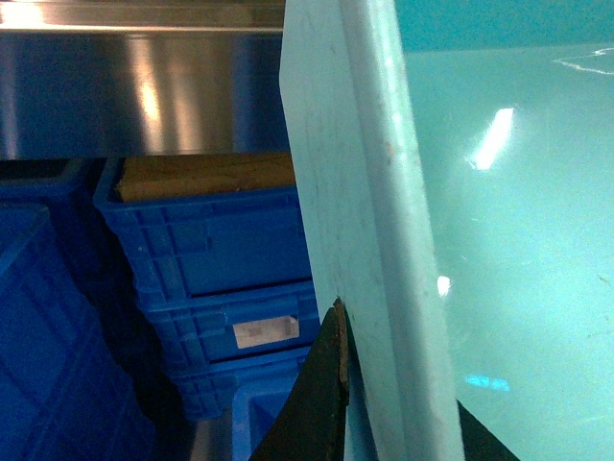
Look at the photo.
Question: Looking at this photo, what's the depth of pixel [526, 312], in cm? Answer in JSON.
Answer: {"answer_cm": 16.0}

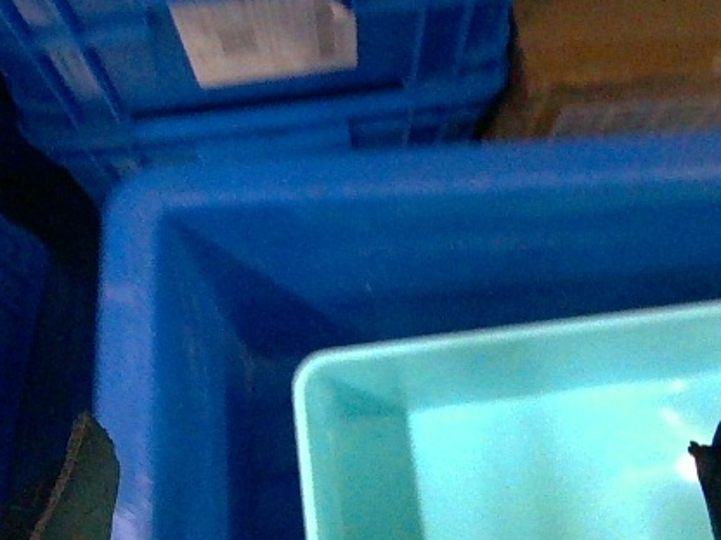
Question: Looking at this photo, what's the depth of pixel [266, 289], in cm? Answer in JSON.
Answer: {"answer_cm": 28.1}

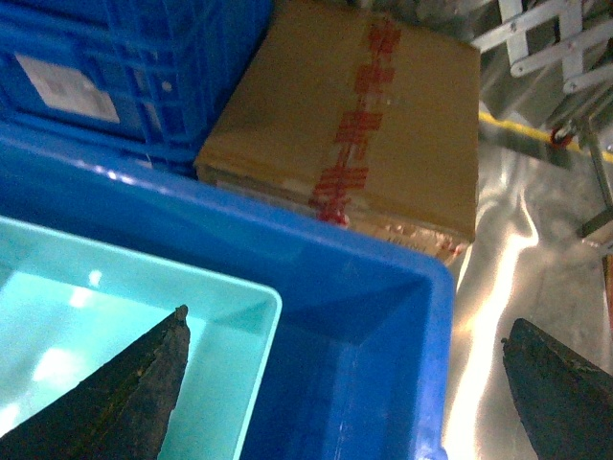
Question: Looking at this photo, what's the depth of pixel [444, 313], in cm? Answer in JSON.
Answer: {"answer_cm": 24.8}

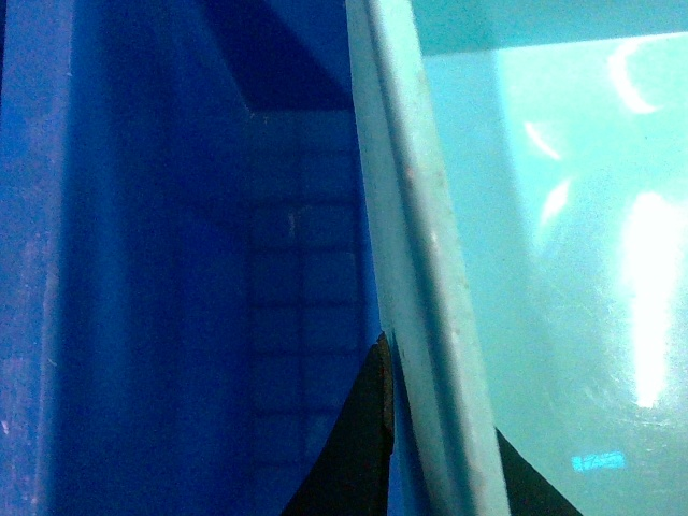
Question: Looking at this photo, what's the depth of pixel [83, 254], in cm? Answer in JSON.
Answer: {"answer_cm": 10.4}

